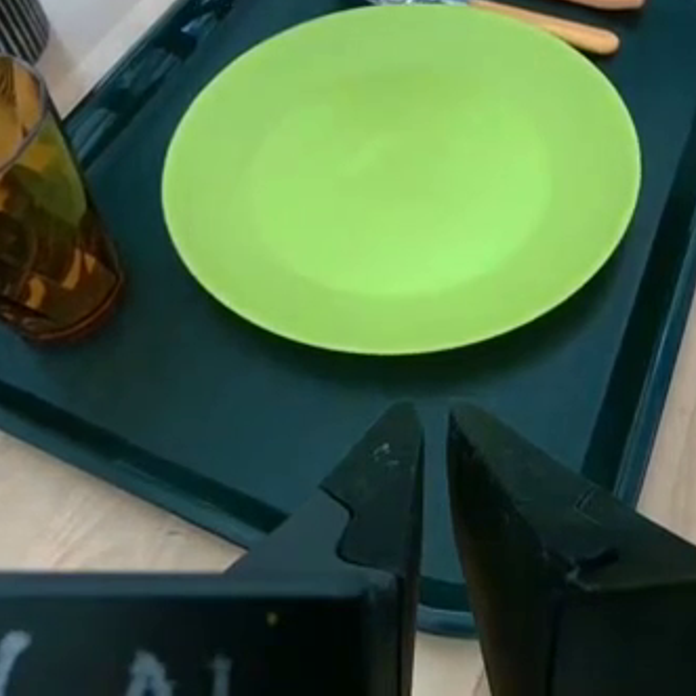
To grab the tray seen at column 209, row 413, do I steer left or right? left
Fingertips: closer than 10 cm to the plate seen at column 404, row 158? no
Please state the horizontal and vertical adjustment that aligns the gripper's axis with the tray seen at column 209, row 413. left 0.085 m, down 0.089 m
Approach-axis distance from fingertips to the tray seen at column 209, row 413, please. approx. 0.182 m
